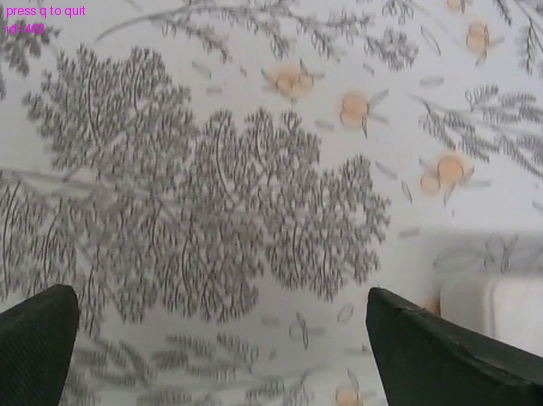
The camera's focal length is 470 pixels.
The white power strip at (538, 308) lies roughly 10.9 centimetres from the fingertips.
